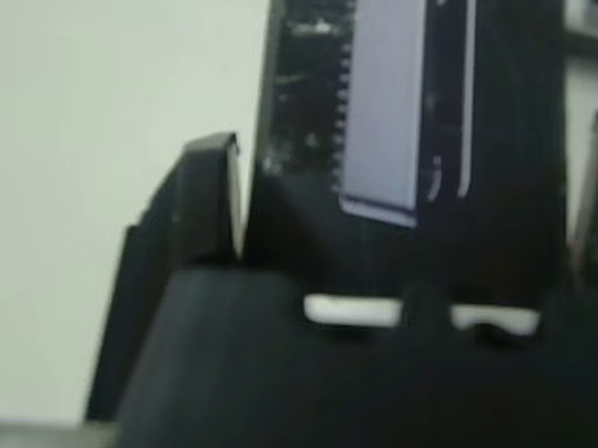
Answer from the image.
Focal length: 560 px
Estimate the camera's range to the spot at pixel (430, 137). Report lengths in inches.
3.6 inches.

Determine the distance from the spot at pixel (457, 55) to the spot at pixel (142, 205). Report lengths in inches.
6.2 inches.

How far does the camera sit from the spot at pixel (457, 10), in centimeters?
9.4 centimeters.

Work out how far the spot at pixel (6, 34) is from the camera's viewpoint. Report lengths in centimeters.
29.0 centimeters.

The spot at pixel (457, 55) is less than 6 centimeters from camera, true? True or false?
False.

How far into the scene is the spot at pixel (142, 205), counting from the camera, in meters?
0.223 meters.

